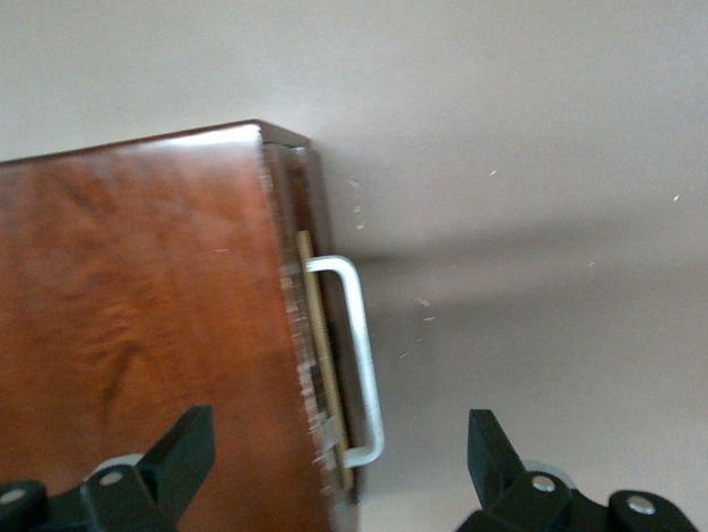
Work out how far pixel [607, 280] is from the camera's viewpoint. around 45.6 cm
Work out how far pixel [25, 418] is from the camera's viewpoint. around 27.3 cm
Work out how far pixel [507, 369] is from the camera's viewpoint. around 48.3 cm
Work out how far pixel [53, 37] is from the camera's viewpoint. around 41.7 cm
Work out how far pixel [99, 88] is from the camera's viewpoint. around 42.6 cm
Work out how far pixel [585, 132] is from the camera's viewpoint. around 42.3 cm
